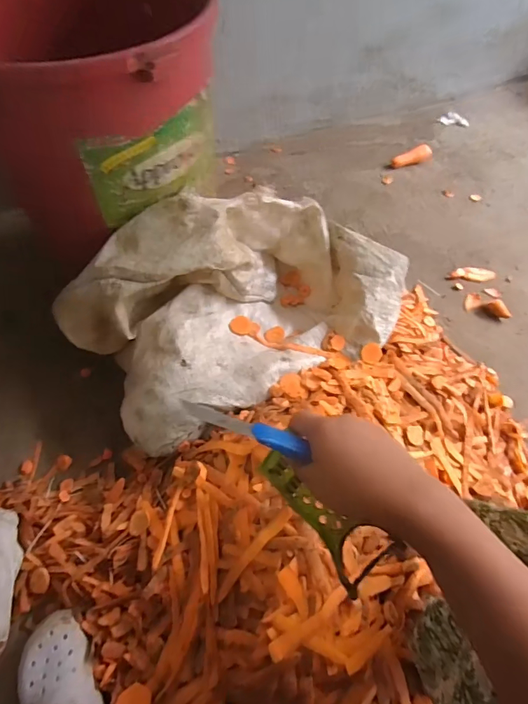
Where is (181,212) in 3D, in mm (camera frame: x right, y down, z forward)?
(-134, -226, 700)

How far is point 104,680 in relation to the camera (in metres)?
0.59

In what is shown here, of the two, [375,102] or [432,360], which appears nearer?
[432,360]

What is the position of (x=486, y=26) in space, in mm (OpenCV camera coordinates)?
(731, -1070, 1415)

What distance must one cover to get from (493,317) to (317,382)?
53.7cm

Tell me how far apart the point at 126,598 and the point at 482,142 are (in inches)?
60.68

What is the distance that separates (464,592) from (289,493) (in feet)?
0.46

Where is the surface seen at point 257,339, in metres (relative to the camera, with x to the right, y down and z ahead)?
(-0.011, -0.023, 0.808)

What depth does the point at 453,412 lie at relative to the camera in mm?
768

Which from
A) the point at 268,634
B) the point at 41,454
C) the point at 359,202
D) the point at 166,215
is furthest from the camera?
the point at 359,202

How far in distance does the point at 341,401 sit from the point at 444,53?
1357 mm

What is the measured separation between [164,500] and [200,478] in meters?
0.08

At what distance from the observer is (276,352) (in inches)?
30.43

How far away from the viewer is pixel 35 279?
1003 mm

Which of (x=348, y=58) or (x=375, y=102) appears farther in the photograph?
(x=375, y=102)

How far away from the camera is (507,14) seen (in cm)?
141.5

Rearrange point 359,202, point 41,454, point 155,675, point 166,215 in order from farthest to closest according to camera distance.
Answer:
point 359,202 > point 41,454 > point 166,215 > point 155,675

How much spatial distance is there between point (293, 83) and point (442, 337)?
2.797 feet

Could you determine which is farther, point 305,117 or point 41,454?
point 305,117

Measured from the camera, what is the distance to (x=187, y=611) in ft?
1.90

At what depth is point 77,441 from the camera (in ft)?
2.66

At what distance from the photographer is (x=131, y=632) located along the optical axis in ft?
2.02

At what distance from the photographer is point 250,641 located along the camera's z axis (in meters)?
0.51
